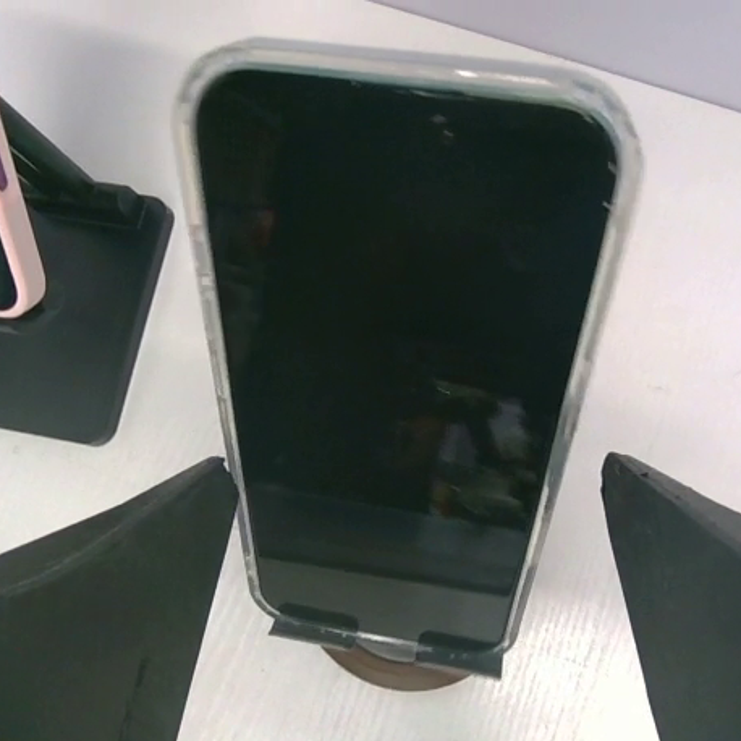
1. Which is farther from the tips of the gripper's fingers, the black stand seen at (46, 372) or the brown disc?
The black stand.
2. hey, quick one: if someone slid the phone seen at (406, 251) over to the brown disc, would it be getting closer to the camera or farther from it?
Farther.
3. To bring the phone to the black stand seen at (46, 372), should the robot move it toward the left or the right side of the image?
Left.
4. If someone slid the phone over to the black stand seen at (46, 372), would it travel up or down in the frame?
Down.
